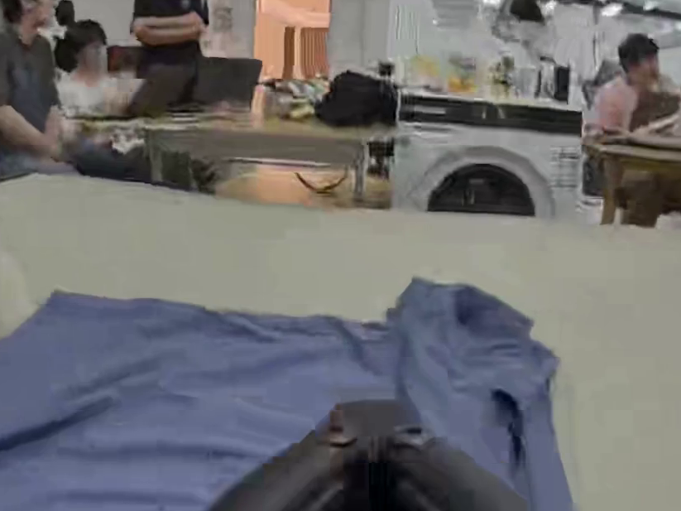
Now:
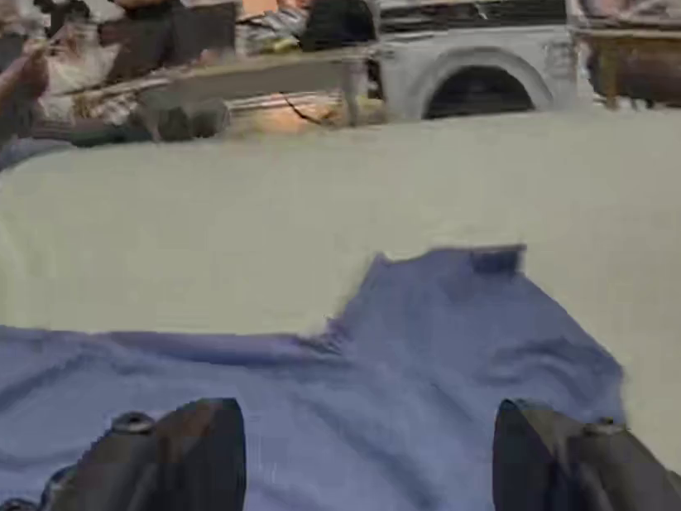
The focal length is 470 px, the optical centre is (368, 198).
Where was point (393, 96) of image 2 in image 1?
[401, 181]
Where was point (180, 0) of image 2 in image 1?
[200, 44]
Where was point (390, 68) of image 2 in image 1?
[403, 154]
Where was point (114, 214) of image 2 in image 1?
[124, 258]
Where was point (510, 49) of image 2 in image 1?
[521, 153]
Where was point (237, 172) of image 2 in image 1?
[251, 237]
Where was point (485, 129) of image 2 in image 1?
[494, 231]
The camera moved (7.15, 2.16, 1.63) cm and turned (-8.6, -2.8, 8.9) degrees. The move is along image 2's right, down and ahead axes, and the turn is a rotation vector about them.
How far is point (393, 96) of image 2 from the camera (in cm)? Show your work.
In image 1: (401, 181)
Lens distortion: small
Without the rotation = (401, 181) rotated by (8.6, 2.8, -8.9) degrees = (416, 103)
Parallax in x = 416 - 393 = 23 px
Pixels from centre = 416 - 368 = 48 px
Depth = (focal length * move right - pixels from centre * move ahead) / parallax = (470 * 7.15 - 48 * 1.63) / 23 = (3360.5 - 78.24) / 23 = 3282.26 / 23 = 142.7 cm
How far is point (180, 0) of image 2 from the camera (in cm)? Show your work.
In image 1: (200, 44)
Lens distortion: too large to triangulate
Depth ≈ 242.8 cm
